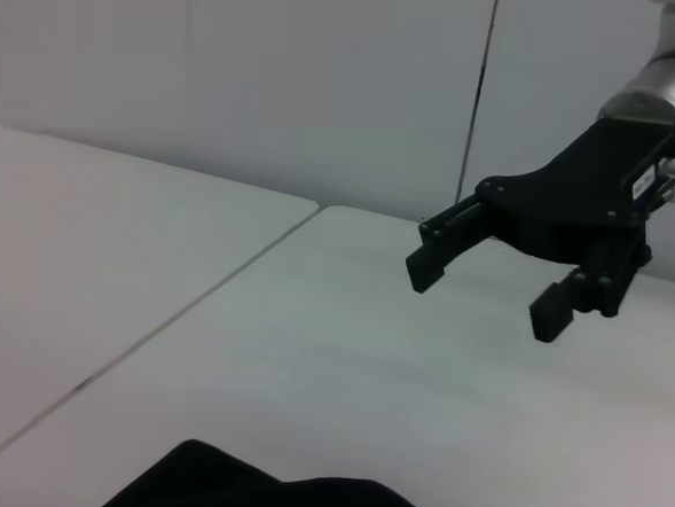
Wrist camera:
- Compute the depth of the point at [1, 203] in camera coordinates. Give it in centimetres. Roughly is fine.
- 78 centimetres
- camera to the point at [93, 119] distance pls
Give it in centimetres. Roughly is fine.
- 101 centimetres
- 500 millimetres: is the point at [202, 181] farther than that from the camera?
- Yes
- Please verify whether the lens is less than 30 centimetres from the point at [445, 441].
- No
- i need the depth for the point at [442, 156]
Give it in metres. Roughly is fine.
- 0.88 metres
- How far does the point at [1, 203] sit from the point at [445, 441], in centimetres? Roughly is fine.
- 57 centimetres
